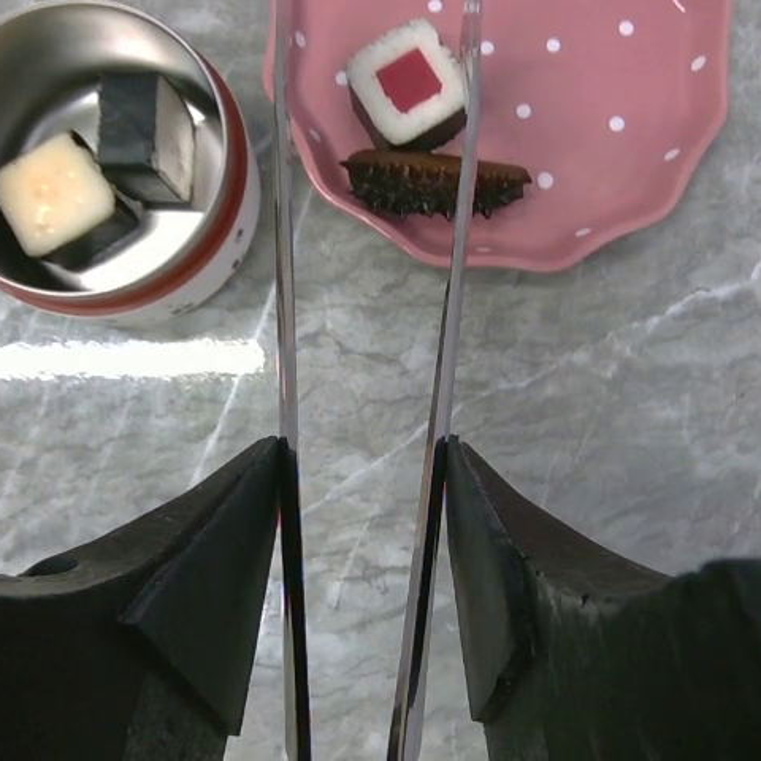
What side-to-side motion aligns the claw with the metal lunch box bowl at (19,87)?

left by 14.0cm

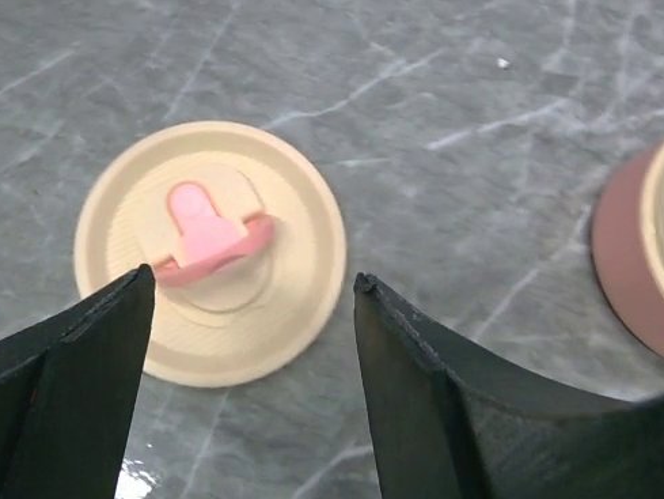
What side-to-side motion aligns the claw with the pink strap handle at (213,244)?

left by 2.0cm

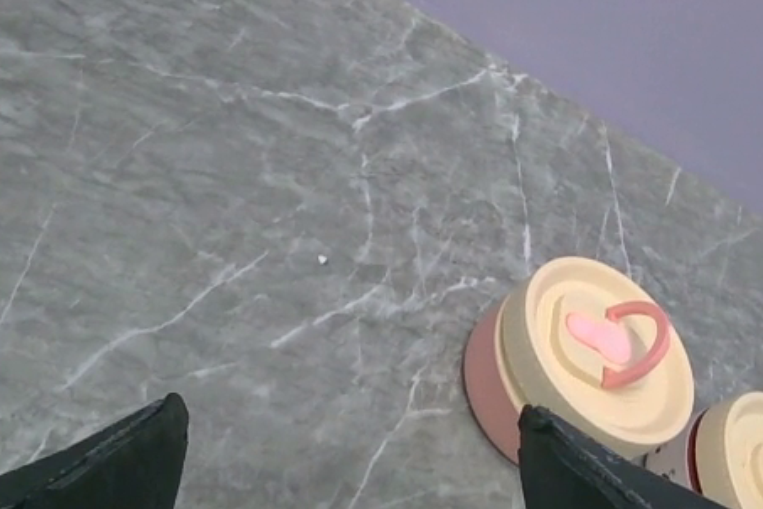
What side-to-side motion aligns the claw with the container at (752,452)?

right by 22.9cm

